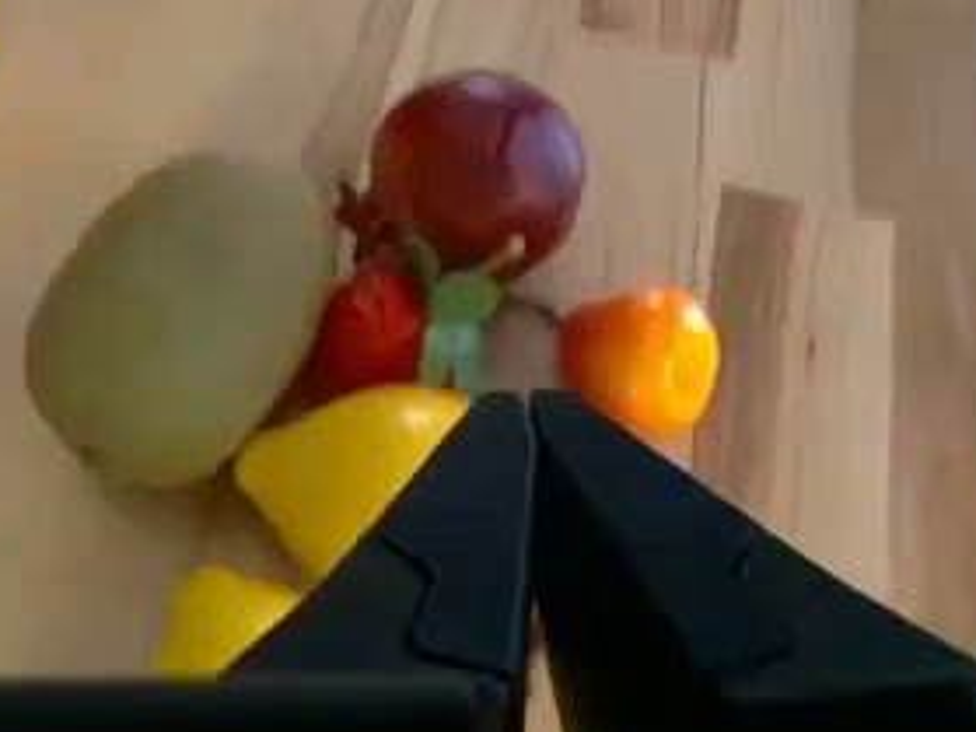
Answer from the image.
**With the greenish-brown kiwi located at <176, 320> as the goal, is the required motion of the dark red fruit located at <477, 145> to the left or to the right in the image?
[A] left
[B] right**
A

**In the robot's view, is the greenish-brown kiwi located at <176, 320> narrower than 3cm?
[A] No
[B] Yes**
A

**Moving the yellow lemon located at <229, 604> toward the dark red fruit located at <477, 145>: up or down, as seen in the picture?
[A] up
[B] down**
A

**So the gripper opens to 2cm. Is the dark red fruit located at <477, 145> too wide for it?
[A] Yes
[B] No**
A

**Would a person carrying the yellow lemon located at <229, 604> over to the dark red fruit located at <477, 145> have to move it toward the right or the left side of the photo?
[A] right
[B] left**
A

**Looking from the dark red fruit located at <477, 145> in the image, is the greenish-brown kiwi located at <176, 320> up or down?
[A] up
[B] down**
B

